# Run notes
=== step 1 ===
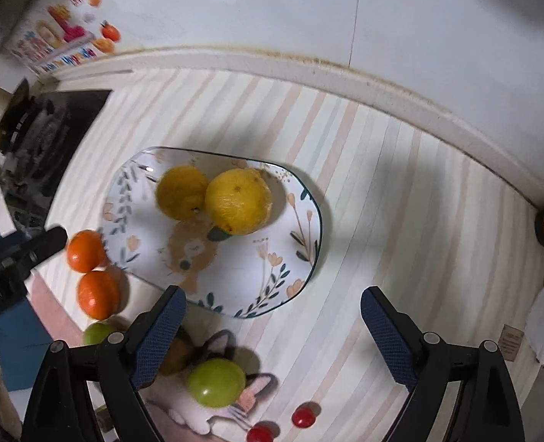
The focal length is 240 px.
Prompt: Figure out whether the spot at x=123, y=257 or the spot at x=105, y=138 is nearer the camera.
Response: The spot at x=123, y=257

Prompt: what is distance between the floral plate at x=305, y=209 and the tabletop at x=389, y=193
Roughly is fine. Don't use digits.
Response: Eleven centimetres

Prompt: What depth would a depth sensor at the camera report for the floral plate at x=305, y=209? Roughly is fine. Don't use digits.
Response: Twenty-three centimetres

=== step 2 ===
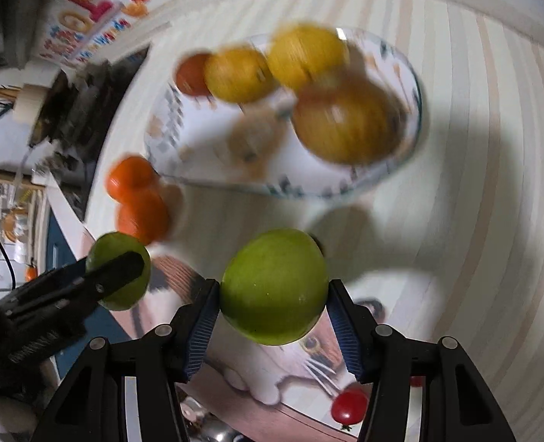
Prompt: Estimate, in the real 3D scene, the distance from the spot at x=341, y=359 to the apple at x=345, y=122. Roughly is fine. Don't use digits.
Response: Seventeen centimetres

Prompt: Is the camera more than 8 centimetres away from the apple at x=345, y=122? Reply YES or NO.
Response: YES

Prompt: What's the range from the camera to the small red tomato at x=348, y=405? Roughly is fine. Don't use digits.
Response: Thirteen centimetres

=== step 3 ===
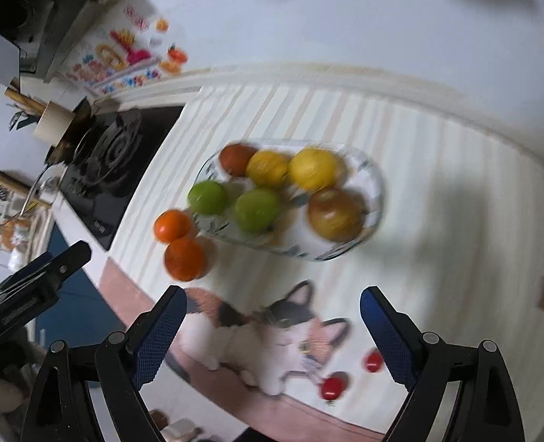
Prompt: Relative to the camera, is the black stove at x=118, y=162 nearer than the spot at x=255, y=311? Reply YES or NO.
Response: NO

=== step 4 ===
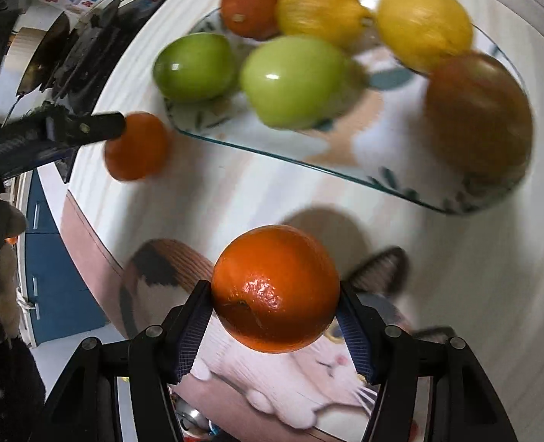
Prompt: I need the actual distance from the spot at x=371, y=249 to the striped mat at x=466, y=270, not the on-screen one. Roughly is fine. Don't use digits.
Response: Six centimetres

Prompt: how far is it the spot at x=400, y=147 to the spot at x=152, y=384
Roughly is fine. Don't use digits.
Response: Fifteen centimetres

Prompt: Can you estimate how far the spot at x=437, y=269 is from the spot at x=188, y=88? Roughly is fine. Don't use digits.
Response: Eighteen centimetres

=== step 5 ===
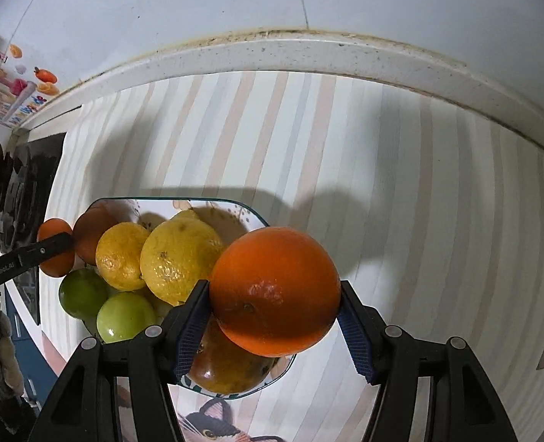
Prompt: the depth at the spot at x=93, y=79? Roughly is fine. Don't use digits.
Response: Twenty-four centimetres

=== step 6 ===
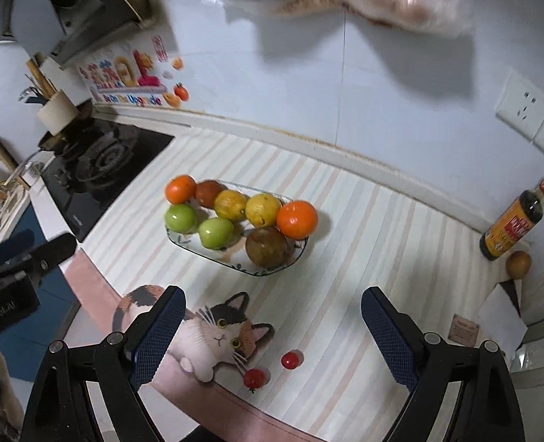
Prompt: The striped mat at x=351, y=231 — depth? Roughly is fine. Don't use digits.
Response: Forty-one centimetres

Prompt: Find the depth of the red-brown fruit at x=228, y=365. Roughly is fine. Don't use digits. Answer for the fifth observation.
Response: Twelve centimetres

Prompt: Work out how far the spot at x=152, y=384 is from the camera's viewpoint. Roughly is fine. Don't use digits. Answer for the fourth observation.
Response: Four centimetres

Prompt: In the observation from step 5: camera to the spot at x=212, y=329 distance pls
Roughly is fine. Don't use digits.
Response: Twelve centimetres

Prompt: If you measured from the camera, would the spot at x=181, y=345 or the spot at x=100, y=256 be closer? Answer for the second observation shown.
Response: The spot at x=181, y=345

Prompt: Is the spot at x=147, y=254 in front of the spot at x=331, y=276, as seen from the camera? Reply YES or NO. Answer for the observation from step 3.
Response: NO

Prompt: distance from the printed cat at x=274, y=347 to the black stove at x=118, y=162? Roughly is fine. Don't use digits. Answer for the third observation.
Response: Fifty centimetres

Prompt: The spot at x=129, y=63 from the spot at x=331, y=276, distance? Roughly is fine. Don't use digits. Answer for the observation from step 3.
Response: Seventy-six centimetres

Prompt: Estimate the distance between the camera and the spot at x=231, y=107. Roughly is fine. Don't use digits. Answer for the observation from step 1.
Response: Thirty centimetres

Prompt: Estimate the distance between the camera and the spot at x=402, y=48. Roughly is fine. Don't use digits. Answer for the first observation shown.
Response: Seventeen centimetres

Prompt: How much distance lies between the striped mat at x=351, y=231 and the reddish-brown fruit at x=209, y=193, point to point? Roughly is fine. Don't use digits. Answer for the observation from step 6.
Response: Twenty-seven centimetres

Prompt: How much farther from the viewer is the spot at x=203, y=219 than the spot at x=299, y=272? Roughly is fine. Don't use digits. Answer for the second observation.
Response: Thirteen centimetres

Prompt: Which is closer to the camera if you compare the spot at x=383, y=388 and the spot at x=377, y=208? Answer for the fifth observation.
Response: The spot at x=383, y=388

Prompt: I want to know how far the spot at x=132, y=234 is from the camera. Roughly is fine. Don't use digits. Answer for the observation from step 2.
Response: Twenty-one centimetres

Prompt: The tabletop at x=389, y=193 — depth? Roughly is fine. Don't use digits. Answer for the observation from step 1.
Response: Twenty-five centimetres

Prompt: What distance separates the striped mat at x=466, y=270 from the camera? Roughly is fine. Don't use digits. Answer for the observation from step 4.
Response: Ten centimetres

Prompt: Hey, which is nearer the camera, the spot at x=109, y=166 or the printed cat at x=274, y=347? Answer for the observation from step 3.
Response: The printed cat at x=274, y=347

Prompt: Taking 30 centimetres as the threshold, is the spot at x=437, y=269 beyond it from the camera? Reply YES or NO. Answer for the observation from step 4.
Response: NO

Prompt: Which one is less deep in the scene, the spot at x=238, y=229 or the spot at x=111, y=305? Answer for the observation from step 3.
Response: The spot at x=238, y=229

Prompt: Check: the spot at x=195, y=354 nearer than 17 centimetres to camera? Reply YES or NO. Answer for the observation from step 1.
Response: NO

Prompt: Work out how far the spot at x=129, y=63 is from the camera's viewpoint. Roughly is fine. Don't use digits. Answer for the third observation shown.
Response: Forty-nine centimetres

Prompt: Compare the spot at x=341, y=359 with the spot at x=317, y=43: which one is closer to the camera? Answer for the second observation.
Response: The spot at x=317, y=43

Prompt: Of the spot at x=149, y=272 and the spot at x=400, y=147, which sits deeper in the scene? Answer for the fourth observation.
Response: The spot at x=149, y=272

